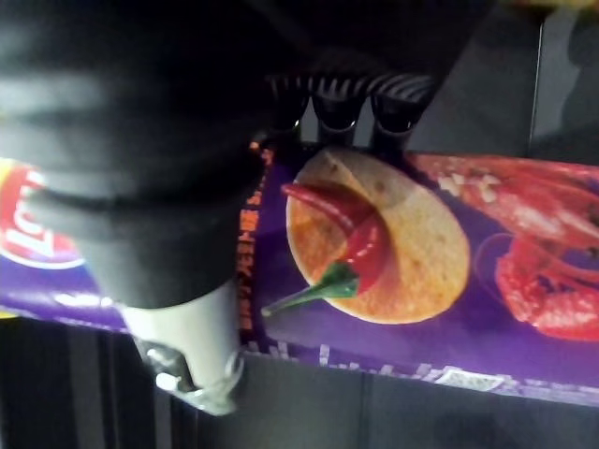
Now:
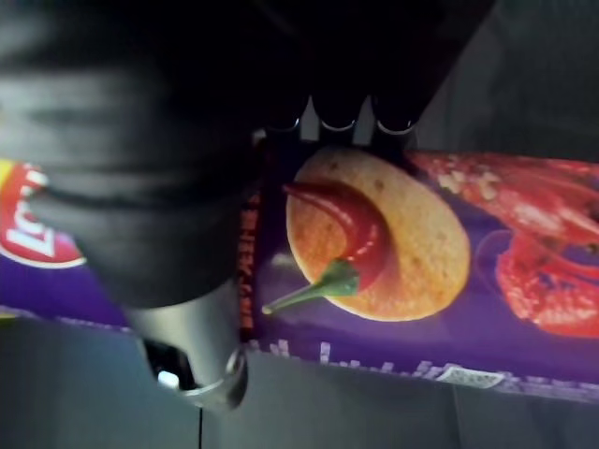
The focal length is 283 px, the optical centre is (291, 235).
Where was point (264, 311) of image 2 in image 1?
moved
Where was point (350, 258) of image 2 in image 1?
moved
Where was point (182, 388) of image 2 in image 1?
on the gripper
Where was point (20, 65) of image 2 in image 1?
on the gripper
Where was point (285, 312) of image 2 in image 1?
moved
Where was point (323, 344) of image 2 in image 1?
on the gripper
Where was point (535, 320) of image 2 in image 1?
moved
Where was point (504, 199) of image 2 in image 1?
moved
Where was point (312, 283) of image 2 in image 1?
moved
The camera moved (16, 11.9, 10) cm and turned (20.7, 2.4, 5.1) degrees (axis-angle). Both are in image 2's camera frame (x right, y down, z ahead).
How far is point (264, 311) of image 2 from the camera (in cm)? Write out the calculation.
Same point in image 1: it moved, so can't triangulate
Depth by eye: about 8.4 cm
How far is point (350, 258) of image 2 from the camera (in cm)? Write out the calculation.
Same point in image 1: it moved, so can't triangulate
Depth by eye: about 8.1 cm
